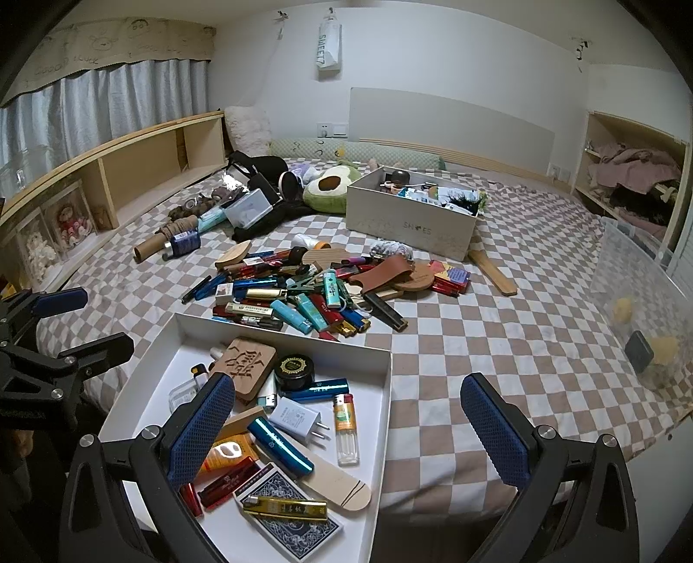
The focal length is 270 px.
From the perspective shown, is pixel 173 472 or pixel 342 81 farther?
pixel 342 81

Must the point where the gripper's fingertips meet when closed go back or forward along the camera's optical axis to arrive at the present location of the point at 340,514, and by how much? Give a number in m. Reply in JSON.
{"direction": "forward", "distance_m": 0.066}

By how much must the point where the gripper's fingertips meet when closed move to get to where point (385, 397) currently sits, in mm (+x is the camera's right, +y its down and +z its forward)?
(39, 75, 154)

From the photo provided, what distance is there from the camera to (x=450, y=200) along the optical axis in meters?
0.591

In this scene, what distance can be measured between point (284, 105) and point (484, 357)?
150.0cm

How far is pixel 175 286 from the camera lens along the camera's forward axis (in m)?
0.454

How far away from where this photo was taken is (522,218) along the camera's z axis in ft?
2.576

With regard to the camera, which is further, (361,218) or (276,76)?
(276,76)

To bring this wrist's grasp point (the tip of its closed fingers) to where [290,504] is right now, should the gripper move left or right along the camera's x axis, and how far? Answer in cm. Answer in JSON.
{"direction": "left", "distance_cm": 5.4}

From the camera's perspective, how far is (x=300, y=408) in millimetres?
264

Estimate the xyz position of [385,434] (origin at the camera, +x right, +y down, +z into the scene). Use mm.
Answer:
(34, 129, 227)

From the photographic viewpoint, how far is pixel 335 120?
118.8 centimetres

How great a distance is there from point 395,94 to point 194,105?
3.641 ft

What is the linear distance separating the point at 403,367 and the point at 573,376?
0.291m

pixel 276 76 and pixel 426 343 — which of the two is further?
pixel 276 76

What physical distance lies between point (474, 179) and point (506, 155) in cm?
35.8

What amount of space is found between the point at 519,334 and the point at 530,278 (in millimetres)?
210

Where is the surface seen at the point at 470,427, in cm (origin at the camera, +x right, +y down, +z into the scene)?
(14.1, 15.0, 26.3)

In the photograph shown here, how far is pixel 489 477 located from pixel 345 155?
4.405 ft

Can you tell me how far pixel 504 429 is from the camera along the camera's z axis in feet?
0.228

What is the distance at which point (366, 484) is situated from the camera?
0.224 meters

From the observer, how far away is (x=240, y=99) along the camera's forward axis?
44.70 inches

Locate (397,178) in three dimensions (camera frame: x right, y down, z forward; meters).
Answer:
(0.143, -0.351, 0.721)

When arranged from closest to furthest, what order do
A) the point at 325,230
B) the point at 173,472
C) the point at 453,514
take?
the point at 173,472, the point at 453,514, the point at 325,230

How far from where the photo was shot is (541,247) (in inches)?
24.83

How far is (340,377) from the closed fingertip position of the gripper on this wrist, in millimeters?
202

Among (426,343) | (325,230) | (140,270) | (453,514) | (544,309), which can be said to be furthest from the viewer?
(325,230)
